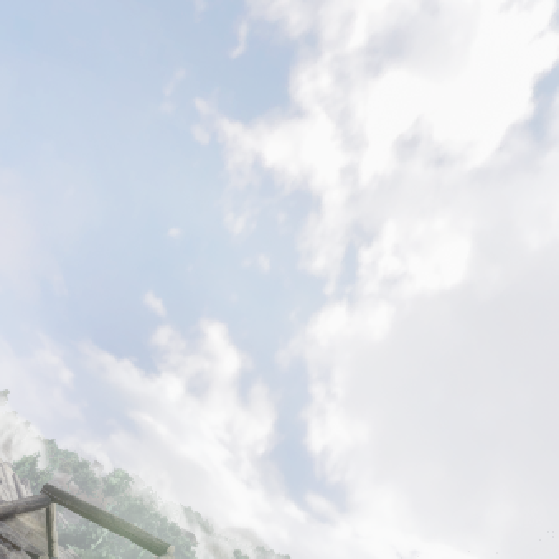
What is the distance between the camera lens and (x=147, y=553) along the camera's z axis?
210ft

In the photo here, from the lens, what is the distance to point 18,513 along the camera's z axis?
14377 millimetres

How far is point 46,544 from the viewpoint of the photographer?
15890mm

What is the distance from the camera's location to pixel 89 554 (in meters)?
40.5
